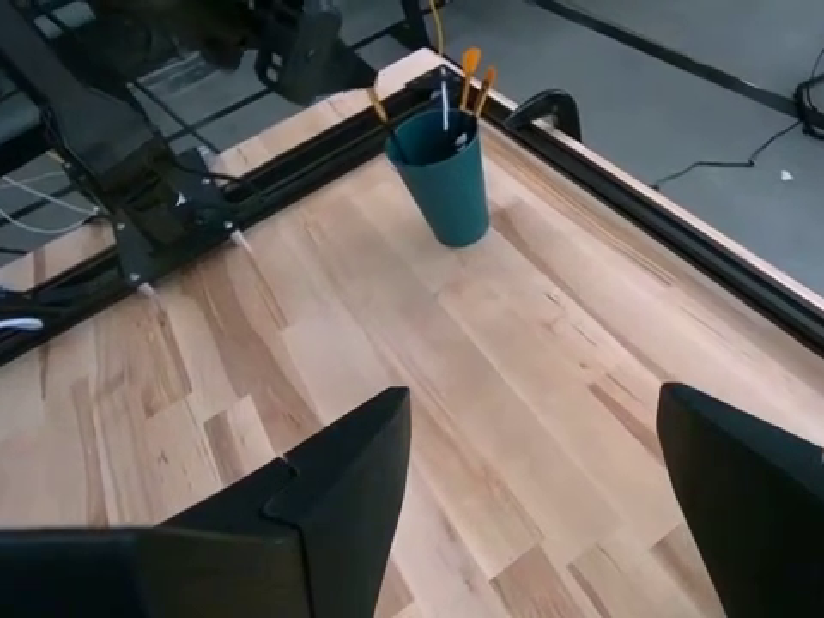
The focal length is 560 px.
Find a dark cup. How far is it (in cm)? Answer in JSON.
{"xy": [440, 169], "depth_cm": 45.1}
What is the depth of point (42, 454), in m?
0.481
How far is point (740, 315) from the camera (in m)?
0.426
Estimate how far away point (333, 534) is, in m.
0.067
